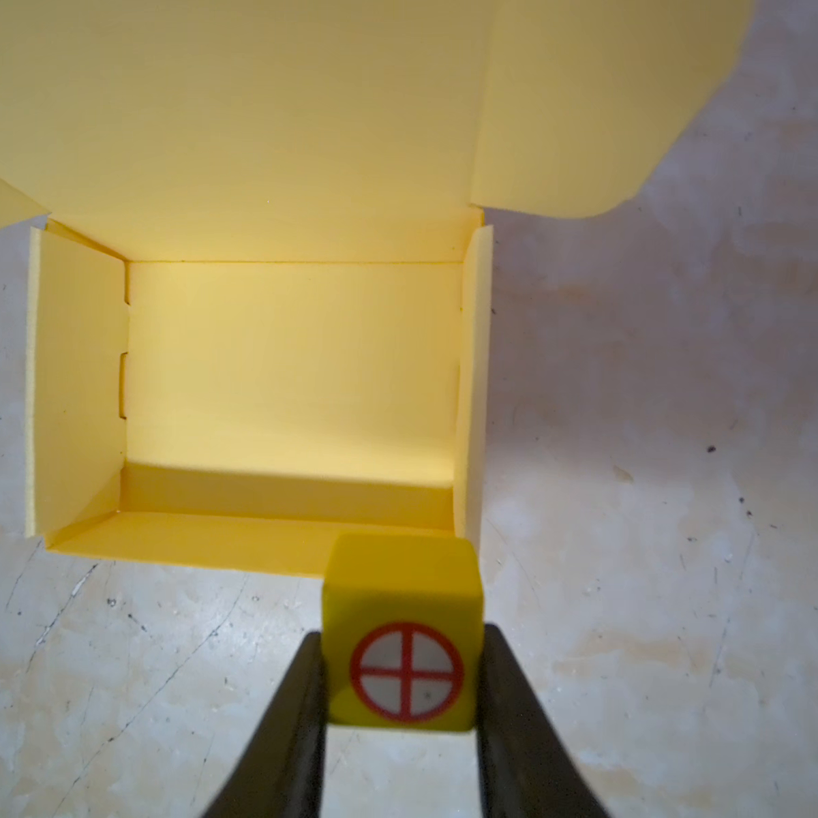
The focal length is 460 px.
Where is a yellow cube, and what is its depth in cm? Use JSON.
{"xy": [398, 602], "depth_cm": 8.2}
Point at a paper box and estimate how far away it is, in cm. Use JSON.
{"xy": [296, 369], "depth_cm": 18.9}
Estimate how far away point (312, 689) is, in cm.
7.8
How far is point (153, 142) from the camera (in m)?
0.113
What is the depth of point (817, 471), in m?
0.172
